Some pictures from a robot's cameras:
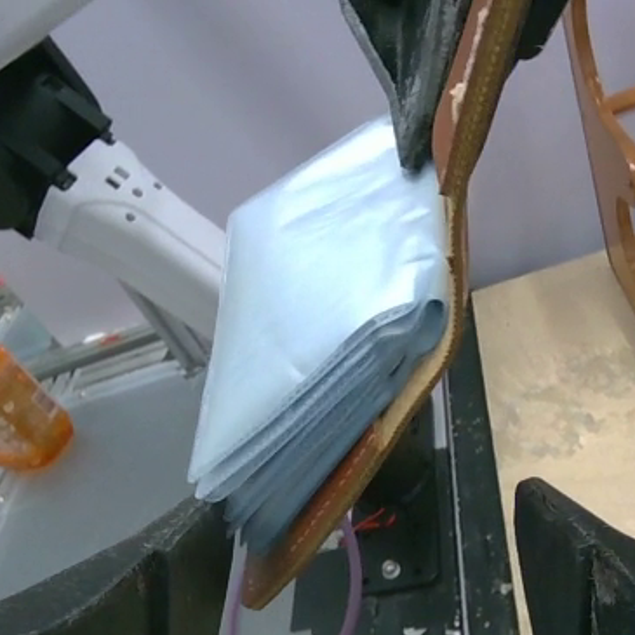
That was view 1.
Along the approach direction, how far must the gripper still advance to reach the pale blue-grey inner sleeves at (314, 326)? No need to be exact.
0.01 m

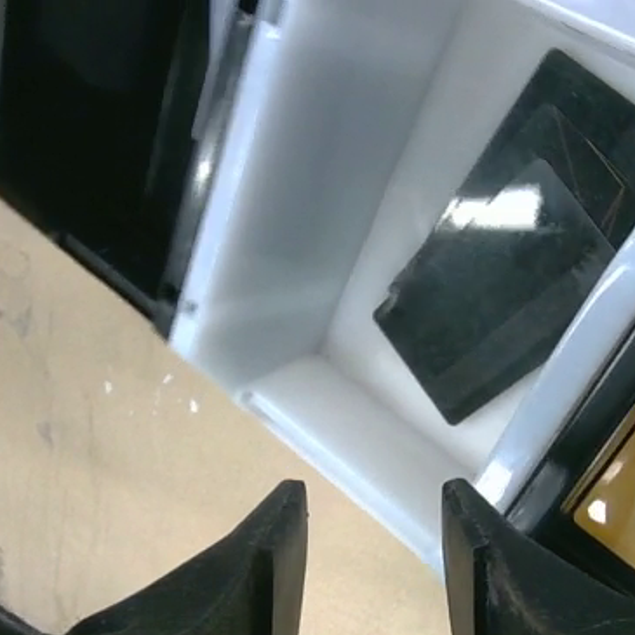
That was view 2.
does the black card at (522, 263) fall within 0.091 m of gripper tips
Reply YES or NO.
NO

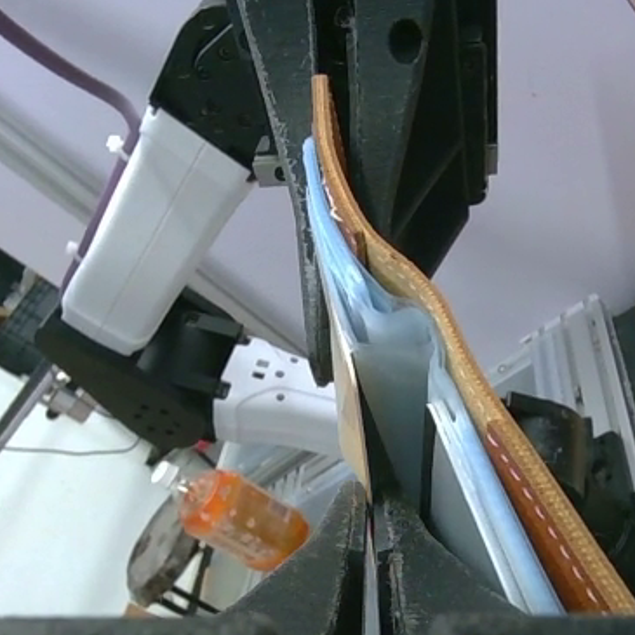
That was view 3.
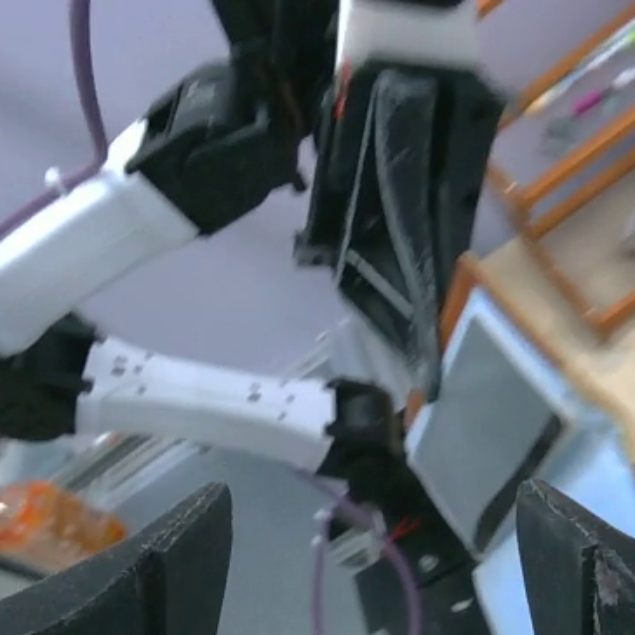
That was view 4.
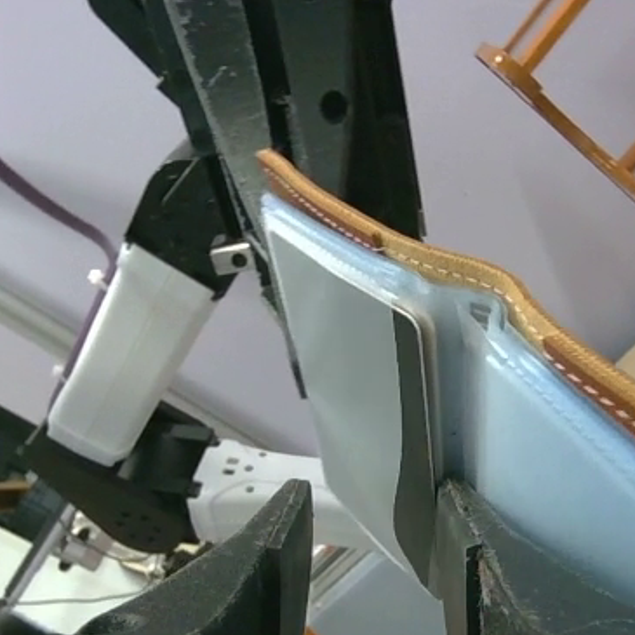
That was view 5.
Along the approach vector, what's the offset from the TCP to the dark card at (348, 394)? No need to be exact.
0.02 m

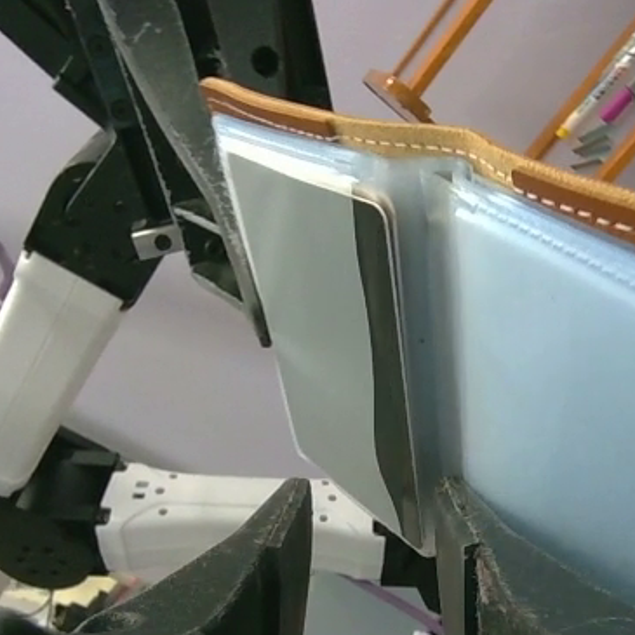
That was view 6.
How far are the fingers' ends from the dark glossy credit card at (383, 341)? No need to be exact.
0.04 m

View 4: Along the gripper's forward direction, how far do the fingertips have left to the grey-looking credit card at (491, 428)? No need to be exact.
0.07 m

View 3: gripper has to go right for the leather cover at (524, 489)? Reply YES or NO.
YES

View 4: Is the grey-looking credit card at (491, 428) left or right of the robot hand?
right

